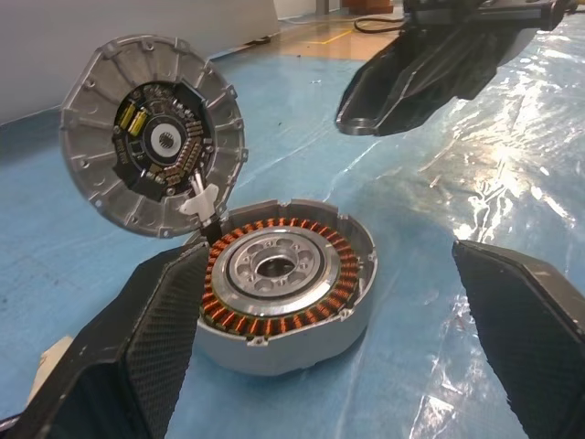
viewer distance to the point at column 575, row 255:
20 cm
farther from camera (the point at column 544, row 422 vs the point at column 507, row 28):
the point at column 507, row 28
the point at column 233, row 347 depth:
13 cm
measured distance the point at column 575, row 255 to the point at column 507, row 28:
13 cm
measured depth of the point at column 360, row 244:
17 cm
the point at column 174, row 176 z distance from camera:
17 cm
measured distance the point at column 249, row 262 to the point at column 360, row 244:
5 cm
